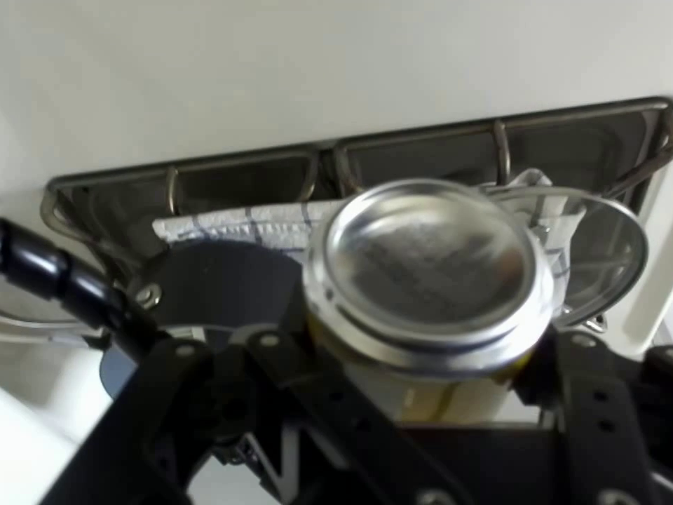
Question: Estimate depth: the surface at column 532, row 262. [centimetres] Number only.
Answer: 13.1

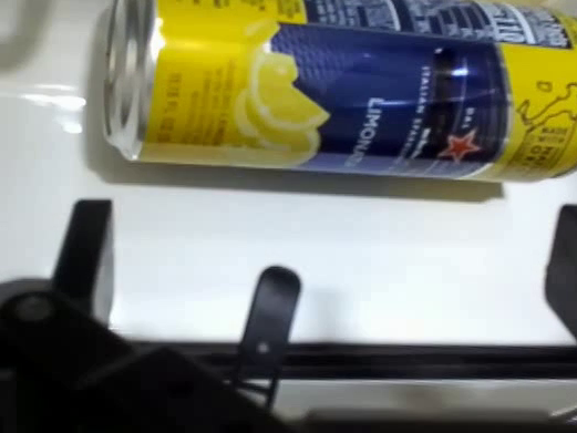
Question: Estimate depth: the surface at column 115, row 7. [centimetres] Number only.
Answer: 23.4

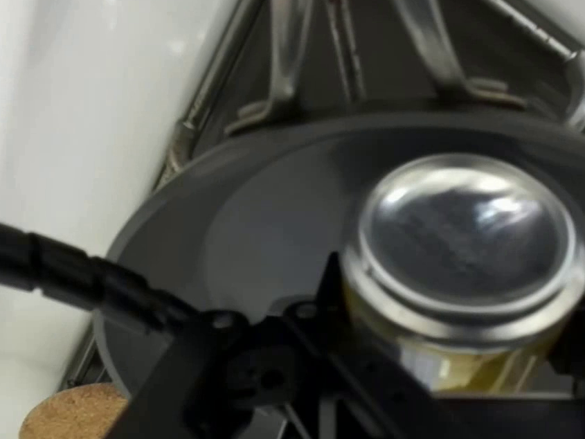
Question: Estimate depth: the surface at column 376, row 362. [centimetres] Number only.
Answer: 9.4

